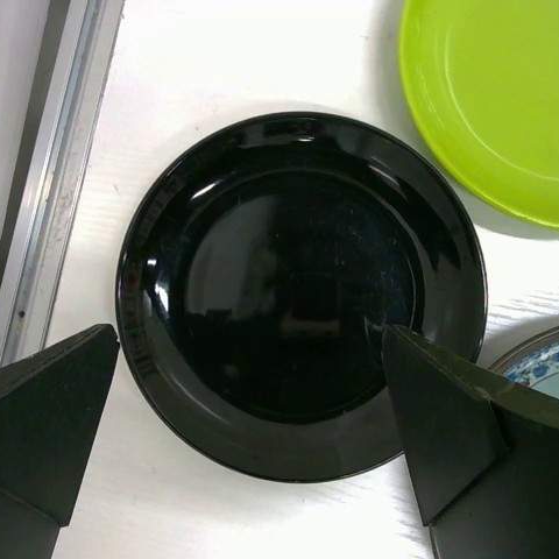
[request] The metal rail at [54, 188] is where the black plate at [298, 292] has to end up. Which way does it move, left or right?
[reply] left
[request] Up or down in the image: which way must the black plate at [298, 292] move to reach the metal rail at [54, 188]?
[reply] up
